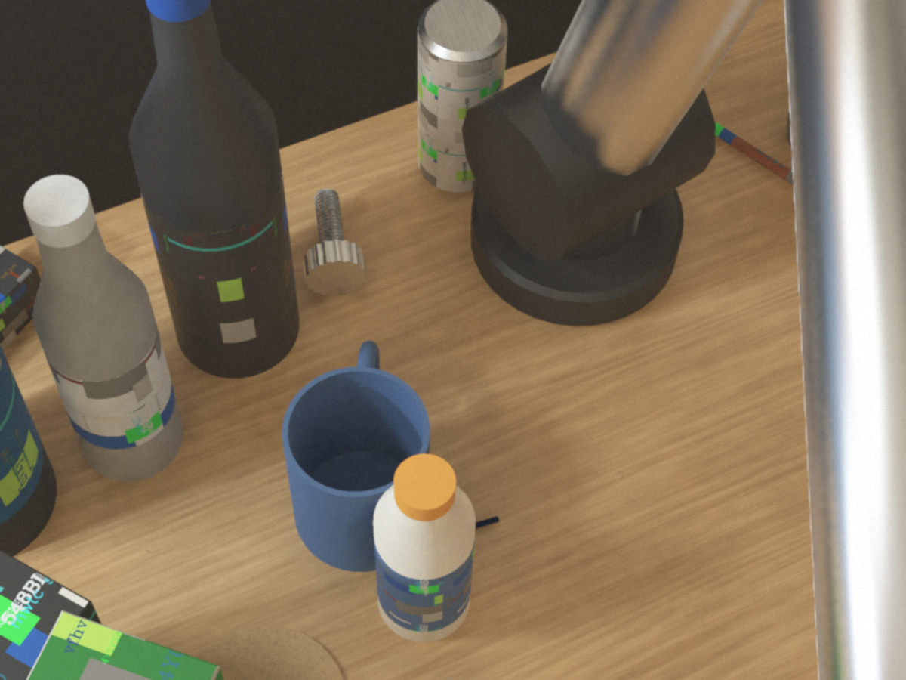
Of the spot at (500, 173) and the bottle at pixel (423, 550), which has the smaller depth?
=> the bottle at pixel (423, 550)
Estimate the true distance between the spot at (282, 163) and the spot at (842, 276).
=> 60.2 centimeters
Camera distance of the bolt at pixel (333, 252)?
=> 96.0 centimeters
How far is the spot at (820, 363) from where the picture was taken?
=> 50.3 centimeters
